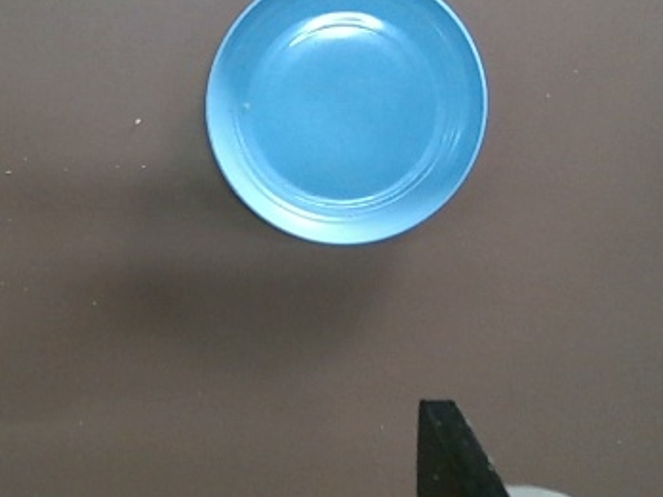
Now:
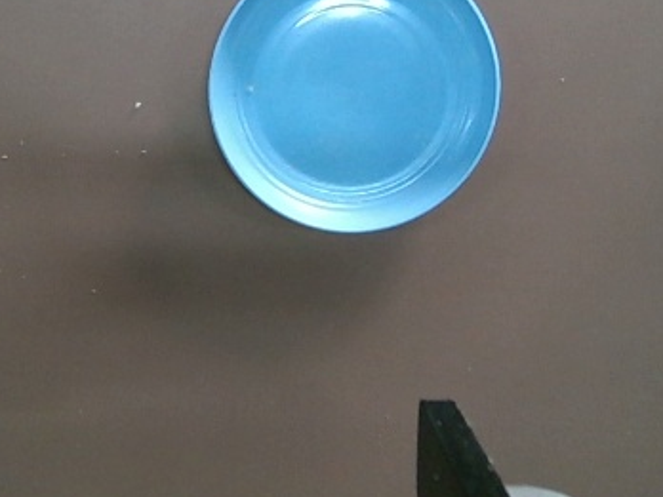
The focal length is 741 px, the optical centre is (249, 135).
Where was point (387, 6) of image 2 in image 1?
[378, 25]
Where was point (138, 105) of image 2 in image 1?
[137, 122]
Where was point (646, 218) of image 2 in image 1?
[632, 229]
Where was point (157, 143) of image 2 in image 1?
[156, 158]
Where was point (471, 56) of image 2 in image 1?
[459, 72]
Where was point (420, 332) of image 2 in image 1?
[413, 342]
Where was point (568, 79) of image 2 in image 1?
[553, 94]
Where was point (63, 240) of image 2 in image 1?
[65, 253]
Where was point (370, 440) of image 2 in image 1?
[365, 450]
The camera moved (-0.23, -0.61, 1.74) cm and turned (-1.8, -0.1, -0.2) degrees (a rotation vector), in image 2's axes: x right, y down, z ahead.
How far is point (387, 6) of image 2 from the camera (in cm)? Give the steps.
Match in image 1: (378, 25)
Lens distortion: small
Corrected for the turn = (378, 25) rotated by (1.8, 0.1, 0.2) degrees = (380, 2)
Shift in x = 380 − 387 = -7 px, too small to triangulate
Estimated depth ≈ 50.8 cm
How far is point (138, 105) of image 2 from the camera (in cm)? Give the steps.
Match in image 1: (137, 122)
Lens distortion: small
Corrected for the turn = (137, 122) rotated by (1.8, 0.1, 0.2) degrees = (138, 98)
Shift in y = 98 − 105 = -7 px, too small to triangulate
Estimated depth ≈ 52.5 cm
